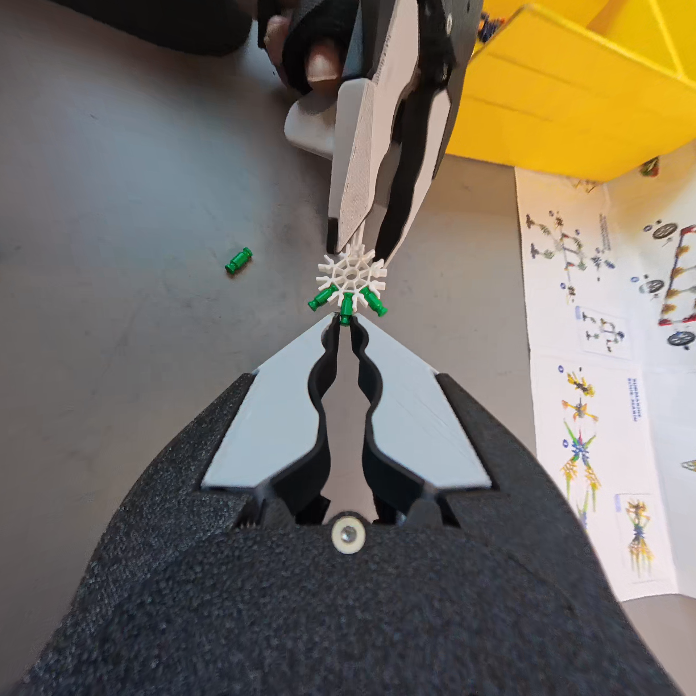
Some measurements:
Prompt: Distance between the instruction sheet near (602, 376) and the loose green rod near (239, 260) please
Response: Roughly 324 mm.

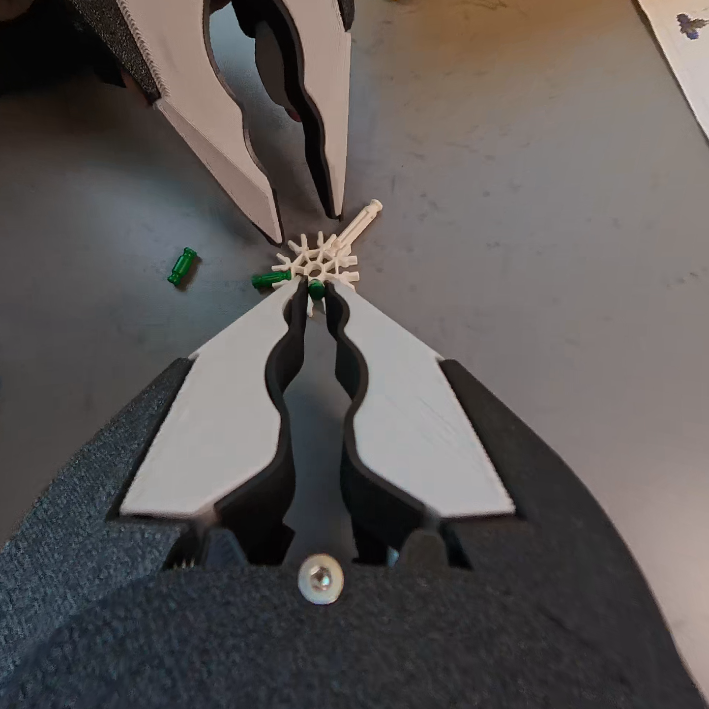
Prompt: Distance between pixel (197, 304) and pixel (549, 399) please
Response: Roughly 150 mm.

